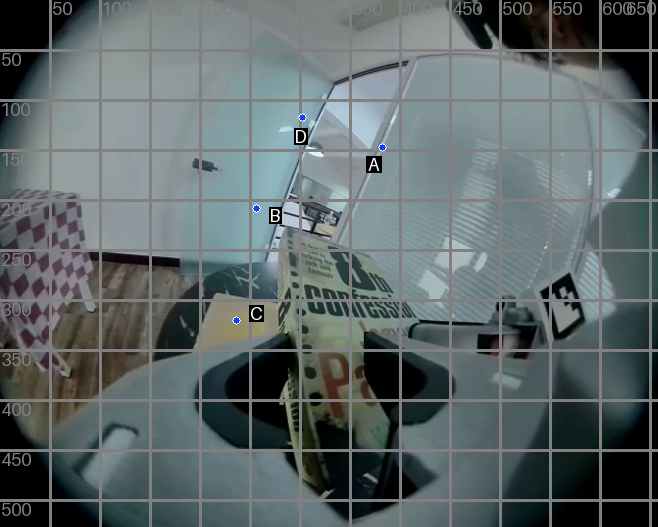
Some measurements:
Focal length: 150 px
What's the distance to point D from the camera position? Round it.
Around 116 cm.

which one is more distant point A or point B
Point B.

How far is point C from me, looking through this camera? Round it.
Around 29 cm.

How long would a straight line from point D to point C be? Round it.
Around 173 cm.

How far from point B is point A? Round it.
Around 120 cm.

